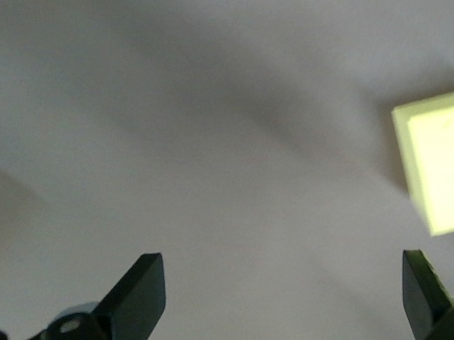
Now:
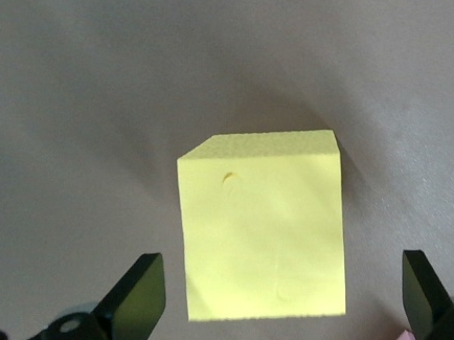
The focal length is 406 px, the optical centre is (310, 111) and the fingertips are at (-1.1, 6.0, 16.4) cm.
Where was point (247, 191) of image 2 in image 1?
out of view
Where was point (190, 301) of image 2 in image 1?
[433, 217]
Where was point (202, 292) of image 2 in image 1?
[442, 207]
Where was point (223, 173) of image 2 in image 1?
[444, 121]
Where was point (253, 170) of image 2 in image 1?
out of view
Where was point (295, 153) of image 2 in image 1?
out of view
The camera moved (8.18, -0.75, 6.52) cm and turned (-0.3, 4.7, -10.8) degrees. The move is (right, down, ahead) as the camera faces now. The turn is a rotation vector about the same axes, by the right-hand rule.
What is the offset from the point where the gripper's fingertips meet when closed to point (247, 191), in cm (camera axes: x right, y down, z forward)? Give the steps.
Match in image 1: out of view, so can't triangulate
Depth by eye ≈ 14.8 cm
Right of the camera = (x − centre x) × depth / focal length = (247 − 310) × 14.8 / 406 = -2.3 cm
Down from the camera = (y − centre y) × depth / focal length = (191 − 111) × 14.8 / 406 = 2.9 cm
Offset = (right, down, depth) − fingertips = (-2.3, 2.9, 14.8) − (-1.1, 6.0, 16.4) = (-1.2, -3.1, -1.6) cm
Between the fingers? no
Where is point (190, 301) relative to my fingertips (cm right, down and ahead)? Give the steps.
Match in image 1: (433, 217)
Lens distortion: small
Without the rotation = (433, 217) rotated by (0.3, -4.7, 10.8) degrees = (376, 230)
Parallax in x = 376 − 190 = 186 px
Pixels from centre = 376 − 310 = 66 px
Depth = (focal length × move right − pixels from centre × move ahead) / parallax = (406 × 8.18 − 66 × 6.52) / 186 = (3321.08 − 430.32) / 186 = 2890.76 / 186 = 15.5 cm
Right of the camera = (x − centre x) × depth / focal length = (190 − 310) × 15.5 / 406 = -4.6 cm
Down from the camera = (y − centre y) × depth / focal length = (301 − 111) × 15.5 / 406 = 7.3 cm
Offset = (right, down, depth) − fingertips = (-4.6, 7.3, 15.5) − (-1.1, 6.0, 16.4) = (-3.5, 1.3, -0.9) cm
Between the fingers? maybe
